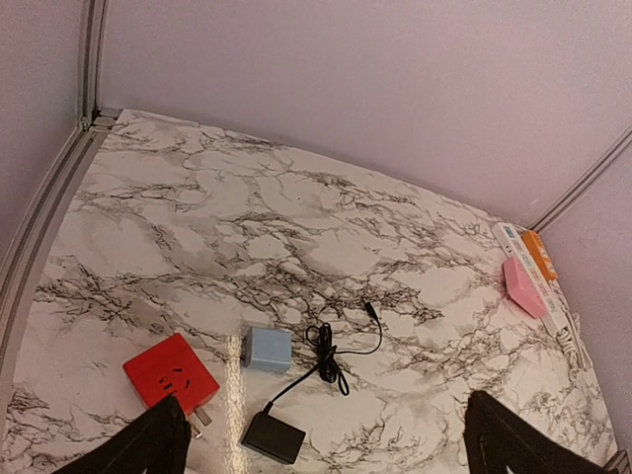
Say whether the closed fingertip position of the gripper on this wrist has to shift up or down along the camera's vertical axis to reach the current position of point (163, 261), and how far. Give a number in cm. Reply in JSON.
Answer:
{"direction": "up", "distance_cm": 3.3}

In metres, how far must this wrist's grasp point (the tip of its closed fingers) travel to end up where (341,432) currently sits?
0.270

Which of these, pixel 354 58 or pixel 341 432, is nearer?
pixel 341 432

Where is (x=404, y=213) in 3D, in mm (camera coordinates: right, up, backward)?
(156, 57, -621)

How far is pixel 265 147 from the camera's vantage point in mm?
561

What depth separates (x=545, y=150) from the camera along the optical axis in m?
0.683

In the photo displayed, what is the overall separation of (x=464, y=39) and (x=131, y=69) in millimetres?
561

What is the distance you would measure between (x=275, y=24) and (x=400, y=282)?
440mm

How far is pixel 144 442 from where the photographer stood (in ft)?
0.222

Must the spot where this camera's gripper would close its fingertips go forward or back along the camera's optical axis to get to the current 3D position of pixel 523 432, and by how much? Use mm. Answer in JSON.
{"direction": "back", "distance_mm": 29}

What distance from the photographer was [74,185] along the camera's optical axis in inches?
14.13

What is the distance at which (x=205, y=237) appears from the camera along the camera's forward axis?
1.302ft

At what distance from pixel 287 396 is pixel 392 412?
13.1 cm

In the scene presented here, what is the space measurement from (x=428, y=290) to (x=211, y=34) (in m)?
0.528

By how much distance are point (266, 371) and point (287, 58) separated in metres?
0.453

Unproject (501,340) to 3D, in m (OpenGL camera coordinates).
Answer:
(0.321, -0.173, -0.524)

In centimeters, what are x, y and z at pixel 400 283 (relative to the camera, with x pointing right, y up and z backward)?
(11.9, -6.1, -49.8)

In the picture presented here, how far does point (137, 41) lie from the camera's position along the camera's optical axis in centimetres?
40.0

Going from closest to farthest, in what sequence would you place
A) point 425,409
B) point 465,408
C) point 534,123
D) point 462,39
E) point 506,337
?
point 425,409
point 465,408
point 462,39
point 506,337
point 534,123

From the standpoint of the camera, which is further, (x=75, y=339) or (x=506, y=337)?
(x=506, y=337)

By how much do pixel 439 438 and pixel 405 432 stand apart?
5.7 centimetres

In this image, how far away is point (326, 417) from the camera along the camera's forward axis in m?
0.324

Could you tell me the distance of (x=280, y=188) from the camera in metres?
0.512

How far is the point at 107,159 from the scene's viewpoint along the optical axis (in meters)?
0.395

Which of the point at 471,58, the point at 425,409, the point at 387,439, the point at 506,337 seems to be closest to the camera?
the point at 387,439

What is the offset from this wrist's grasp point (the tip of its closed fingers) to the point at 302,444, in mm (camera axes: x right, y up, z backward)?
(-21, -148, -201)

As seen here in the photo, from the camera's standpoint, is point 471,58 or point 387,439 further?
point 471,58
